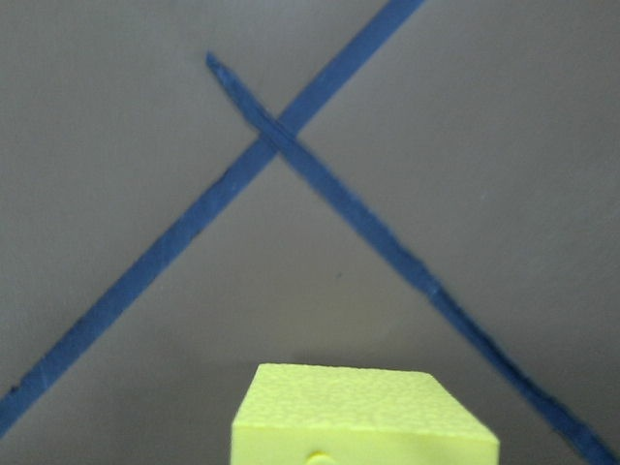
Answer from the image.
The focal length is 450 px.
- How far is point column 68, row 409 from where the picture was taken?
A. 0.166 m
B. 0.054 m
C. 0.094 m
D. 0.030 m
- A. 0.166 m
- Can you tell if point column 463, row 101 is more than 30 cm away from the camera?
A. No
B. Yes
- A. No
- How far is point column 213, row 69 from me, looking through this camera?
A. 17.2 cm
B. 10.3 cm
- A. 17.2 cm
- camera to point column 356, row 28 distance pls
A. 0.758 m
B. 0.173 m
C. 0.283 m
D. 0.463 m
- B. 0.173 m
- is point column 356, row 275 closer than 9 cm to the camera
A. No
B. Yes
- A. No
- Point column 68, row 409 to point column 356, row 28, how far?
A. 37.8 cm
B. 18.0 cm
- B. 18.0 cm
